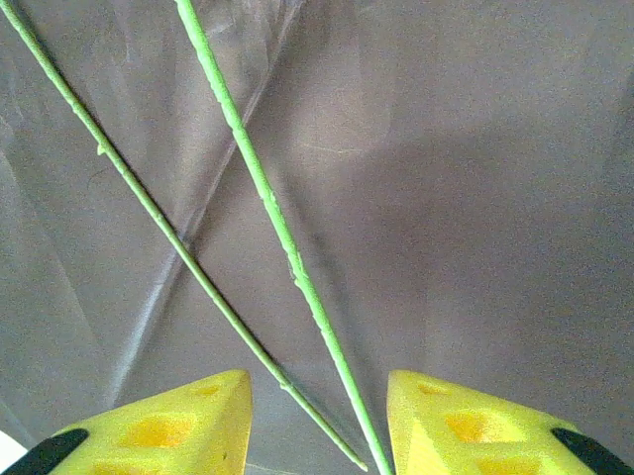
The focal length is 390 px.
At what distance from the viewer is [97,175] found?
18.9cm

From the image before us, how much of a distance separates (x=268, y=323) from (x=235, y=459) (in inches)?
4.53

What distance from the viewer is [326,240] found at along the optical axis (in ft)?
0.55

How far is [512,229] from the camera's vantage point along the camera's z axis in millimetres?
145

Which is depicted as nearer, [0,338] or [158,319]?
[158,319]

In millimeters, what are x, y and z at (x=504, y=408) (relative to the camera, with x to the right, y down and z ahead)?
(34, 30, 70)

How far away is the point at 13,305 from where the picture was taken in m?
0.24

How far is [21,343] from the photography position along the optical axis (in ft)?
0.84

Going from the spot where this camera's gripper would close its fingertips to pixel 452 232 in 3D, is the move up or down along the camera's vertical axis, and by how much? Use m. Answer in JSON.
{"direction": "up", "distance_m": 0.039}

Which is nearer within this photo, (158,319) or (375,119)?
(375,119)

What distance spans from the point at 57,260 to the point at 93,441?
7.68 inches

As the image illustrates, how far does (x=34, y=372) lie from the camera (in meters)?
0.27

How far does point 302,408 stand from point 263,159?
0.434 feet

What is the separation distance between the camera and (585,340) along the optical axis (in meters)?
0.15

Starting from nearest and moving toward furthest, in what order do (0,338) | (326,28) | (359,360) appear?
(326,28) → (359,360) → (0,338)

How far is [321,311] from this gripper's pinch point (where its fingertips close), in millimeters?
83

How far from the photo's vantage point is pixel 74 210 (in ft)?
0.66

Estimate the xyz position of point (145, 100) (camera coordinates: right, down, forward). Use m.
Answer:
(-0.074, -0.061, 0.167)

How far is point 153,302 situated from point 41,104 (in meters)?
0.11

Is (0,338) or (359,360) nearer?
(359,360)

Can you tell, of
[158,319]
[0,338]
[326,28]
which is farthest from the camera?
[0,338]

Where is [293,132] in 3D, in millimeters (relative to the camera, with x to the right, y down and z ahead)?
(-9, -44, 155)

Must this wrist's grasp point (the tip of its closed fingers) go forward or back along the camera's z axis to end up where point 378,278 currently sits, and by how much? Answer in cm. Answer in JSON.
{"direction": "forward", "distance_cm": 7.4}

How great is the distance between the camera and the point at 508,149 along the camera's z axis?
0.445 ft

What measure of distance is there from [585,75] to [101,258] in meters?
0.23

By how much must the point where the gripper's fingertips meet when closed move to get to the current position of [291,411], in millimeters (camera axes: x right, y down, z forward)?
(-14, 57, 117)

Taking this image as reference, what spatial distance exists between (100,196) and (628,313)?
0.23 metres
